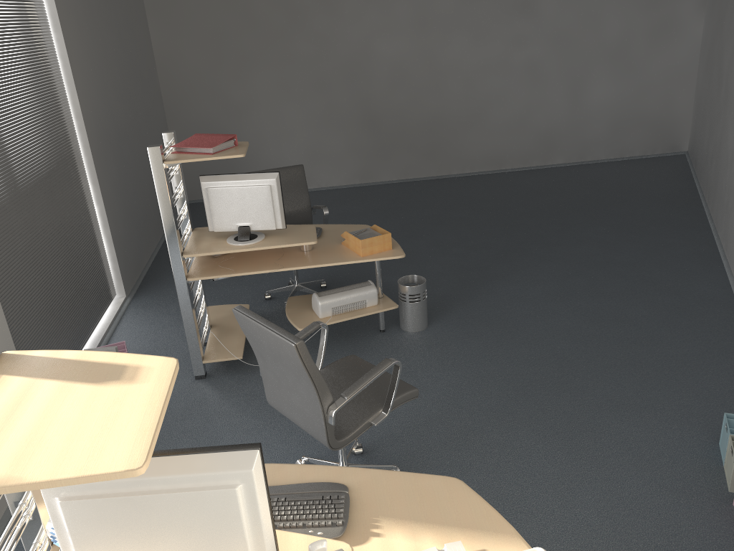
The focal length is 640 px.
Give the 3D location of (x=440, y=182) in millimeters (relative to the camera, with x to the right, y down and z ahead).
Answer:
(975, -1231, 8433)

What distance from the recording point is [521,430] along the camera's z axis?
3.53m

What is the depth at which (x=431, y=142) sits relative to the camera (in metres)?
8.46

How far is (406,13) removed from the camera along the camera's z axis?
7821 millimetres

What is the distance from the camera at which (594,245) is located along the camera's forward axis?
5988 millimetres

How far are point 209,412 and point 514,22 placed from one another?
640 cm

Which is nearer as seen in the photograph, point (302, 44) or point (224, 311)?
point (224, 311)

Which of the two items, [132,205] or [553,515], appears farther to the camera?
[132,205]

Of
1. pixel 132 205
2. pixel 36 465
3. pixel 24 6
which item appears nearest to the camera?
pixel 36 465

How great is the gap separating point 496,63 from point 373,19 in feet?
5.52

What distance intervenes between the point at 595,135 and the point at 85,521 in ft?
27.9

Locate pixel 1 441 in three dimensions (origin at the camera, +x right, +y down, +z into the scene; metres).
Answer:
(-0.73, 0.33, 1.27)

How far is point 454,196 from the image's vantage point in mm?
7805

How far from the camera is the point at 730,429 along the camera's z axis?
3112 mm

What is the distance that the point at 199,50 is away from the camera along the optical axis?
7714 millimetres

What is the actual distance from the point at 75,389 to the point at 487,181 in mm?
7407

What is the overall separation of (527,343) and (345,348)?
1.26 m

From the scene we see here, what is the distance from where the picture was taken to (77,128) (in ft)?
16.3

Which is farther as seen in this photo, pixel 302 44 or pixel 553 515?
pixel 302 44

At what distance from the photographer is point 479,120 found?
842 cm

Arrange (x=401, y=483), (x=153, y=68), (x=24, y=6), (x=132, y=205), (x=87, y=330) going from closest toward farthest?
(x=401, y=483) < (x=24, y=6) < (x=87, y=330) < (x=132, y=205) < (x=153, y=68)

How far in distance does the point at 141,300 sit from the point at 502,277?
10.3 ft

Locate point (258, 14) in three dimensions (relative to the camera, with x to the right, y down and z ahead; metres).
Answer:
(-1.31, -3.13, 7.64)
